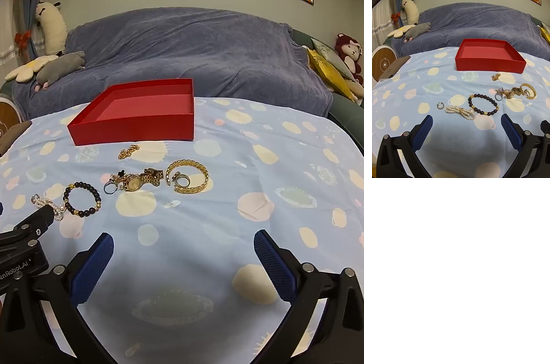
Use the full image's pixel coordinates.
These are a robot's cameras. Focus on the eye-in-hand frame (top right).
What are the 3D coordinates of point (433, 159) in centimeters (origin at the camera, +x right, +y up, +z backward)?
(-5.7, -13.4, -11.4)

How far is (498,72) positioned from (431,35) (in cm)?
90.2

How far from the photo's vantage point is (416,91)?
0.237m

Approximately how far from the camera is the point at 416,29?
0.834m

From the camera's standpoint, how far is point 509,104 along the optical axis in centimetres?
17.9

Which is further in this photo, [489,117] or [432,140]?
[489,117]

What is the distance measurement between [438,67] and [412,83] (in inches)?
4.52

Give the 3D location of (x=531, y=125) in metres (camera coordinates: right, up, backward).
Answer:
(0.160, -0.083, -0.130)

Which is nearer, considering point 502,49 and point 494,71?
point 494,71

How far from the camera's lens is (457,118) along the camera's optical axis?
6.77 inches

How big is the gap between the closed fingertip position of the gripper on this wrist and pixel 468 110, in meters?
0.052

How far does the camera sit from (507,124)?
0.085 metres

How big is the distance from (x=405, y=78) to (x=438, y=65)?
0.493ft

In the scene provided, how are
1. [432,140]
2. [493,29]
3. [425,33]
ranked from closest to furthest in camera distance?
[432,140] < [493,29] < [425,33]

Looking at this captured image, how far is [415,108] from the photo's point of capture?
19.6 centimetres

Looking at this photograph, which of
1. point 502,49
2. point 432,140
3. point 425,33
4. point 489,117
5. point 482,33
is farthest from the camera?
point 425,33

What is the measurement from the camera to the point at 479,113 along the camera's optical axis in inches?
6.89

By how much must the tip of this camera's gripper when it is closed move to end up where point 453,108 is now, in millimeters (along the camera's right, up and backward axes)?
(-26, -4, -55)

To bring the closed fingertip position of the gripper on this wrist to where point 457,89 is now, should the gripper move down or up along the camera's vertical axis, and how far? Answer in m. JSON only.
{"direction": "up", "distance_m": 0.038}

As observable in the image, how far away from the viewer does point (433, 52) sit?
1.371ft

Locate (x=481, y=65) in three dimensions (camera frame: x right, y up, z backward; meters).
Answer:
(0.064, 0.076, -0.253)

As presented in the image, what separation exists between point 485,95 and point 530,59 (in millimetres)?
384

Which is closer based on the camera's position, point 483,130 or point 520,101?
point 483,130

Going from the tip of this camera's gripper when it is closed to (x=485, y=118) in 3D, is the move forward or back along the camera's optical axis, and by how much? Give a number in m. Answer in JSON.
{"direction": "forward", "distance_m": 0.036}

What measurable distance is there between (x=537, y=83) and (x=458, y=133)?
0.308 meters

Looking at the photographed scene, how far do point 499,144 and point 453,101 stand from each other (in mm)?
142

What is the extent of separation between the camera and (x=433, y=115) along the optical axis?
18.0 centimetres
